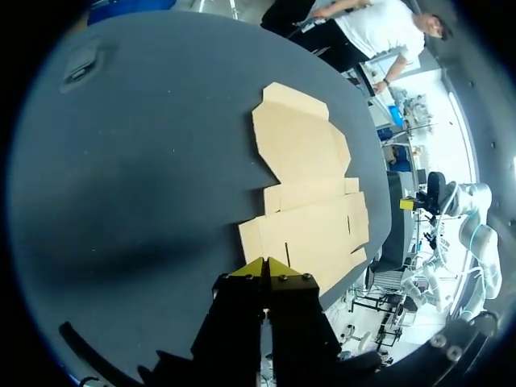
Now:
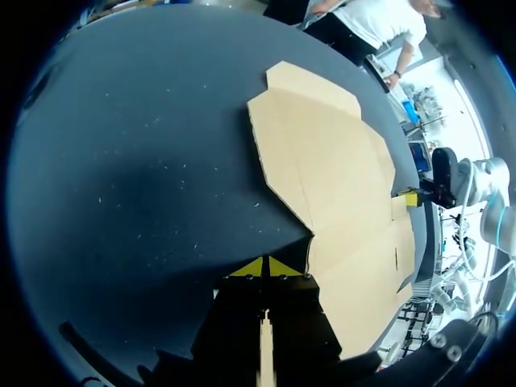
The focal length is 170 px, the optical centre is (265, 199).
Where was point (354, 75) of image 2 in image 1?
[334, 86]
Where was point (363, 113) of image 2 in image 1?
[330, 116]
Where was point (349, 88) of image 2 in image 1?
[324, 98]
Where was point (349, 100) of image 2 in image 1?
[321, 108]
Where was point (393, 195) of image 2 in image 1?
[346, 176]
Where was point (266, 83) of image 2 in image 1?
[262, 97]
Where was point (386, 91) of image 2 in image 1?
[372, 95]
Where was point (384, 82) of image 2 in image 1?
[372, 87]
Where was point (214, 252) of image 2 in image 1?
[229, 182]
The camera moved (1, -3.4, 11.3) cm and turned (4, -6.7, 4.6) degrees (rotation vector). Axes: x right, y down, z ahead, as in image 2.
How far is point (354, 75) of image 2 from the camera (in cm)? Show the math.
Match in image 1: (334, 86)
Lens distortion: too large to triangulate
Estimated depth: about 31.6 cm
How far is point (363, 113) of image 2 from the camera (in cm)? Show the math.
Match in image 1: (330, 116)
Lens distortion: too large to triangulate
Estimated depth: about 25.3 cm
